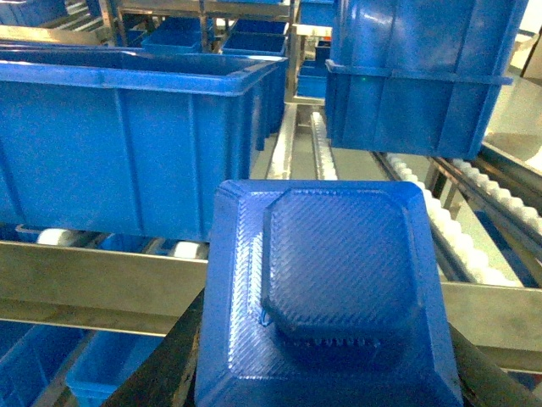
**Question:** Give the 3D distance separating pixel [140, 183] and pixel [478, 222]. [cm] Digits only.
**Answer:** 46.1

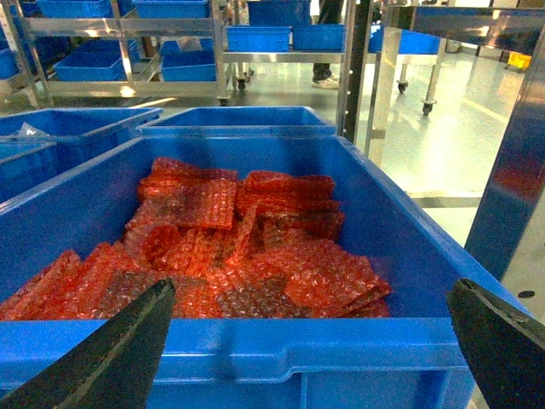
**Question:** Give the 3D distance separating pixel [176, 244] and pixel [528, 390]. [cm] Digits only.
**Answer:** 36.5

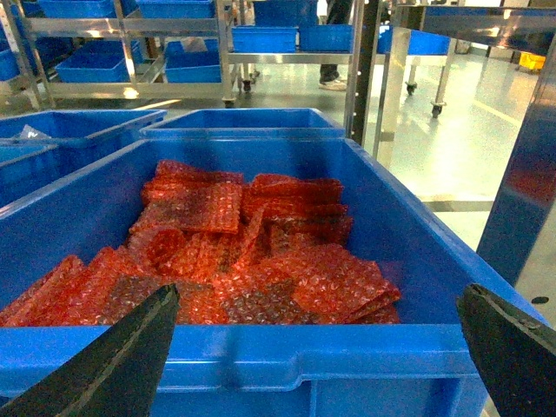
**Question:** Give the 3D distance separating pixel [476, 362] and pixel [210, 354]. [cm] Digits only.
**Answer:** 9.6

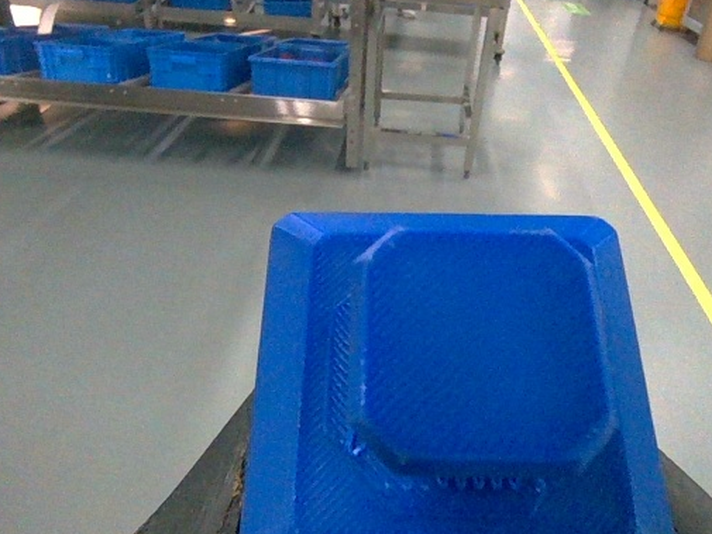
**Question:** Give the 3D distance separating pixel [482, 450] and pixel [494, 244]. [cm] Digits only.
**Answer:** 2.4

